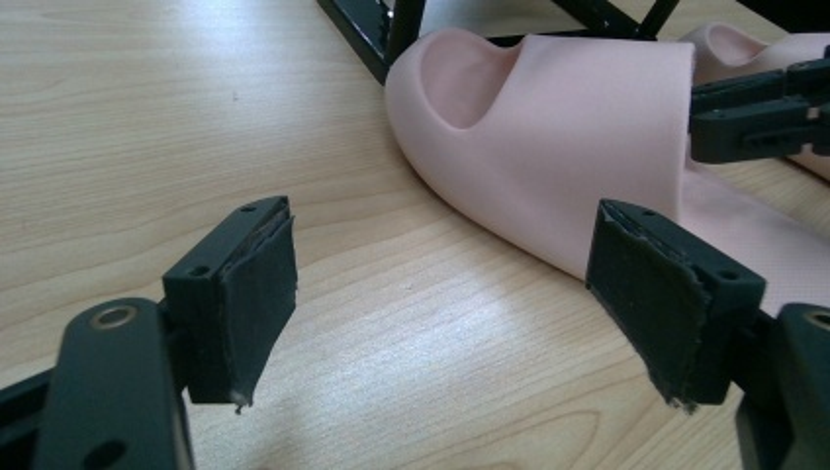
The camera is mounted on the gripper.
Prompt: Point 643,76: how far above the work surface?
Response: 3.0 inches

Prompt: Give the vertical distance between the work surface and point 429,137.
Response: 1.1 inches

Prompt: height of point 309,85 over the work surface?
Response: 0.0 inches

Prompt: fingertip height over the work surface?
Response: 2.6 inches

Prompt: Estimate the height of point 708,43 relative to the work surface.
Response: 1.5 inches

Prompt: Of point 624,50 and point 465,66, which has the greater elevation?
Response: Point 624,50

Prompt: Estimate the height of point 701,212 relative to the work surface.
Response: 0.0 inches

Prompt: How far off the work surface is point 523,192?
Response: 1.1 inches

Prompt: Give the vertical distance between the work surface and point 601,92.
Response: 2.6 inches

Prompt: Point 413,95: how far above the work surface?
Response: 1.4 inches

